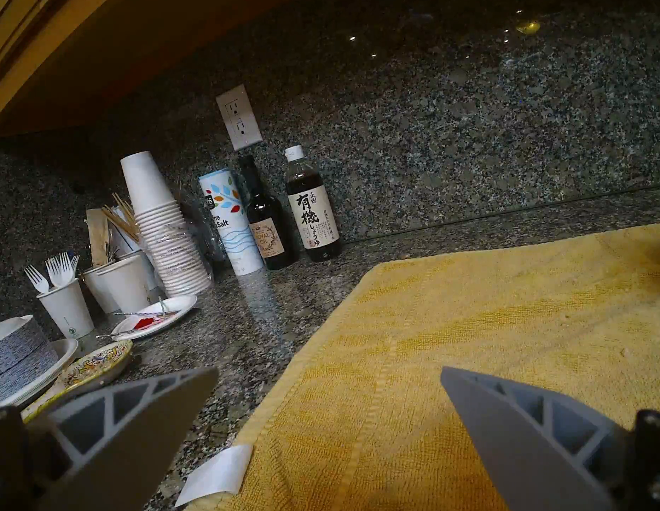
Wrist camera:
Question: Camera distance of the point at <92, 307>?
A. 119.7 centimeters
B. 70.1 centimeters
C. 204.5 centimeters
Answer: B.

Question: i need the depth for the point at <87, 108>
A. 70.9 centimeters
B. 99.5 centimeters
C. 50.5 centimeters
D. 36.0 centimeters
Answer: A.

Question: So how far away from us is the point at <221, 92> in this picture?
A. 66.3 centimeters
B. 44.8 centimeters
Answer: A.

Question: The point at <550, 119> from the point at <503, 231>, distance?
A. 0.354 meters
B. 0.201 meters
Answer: B.

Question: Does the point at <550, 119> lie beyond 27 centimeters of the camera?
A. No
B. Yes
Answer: B.

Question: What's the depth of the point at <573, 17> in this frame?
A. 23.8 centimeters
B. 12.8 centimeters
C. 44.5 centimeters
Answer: C.

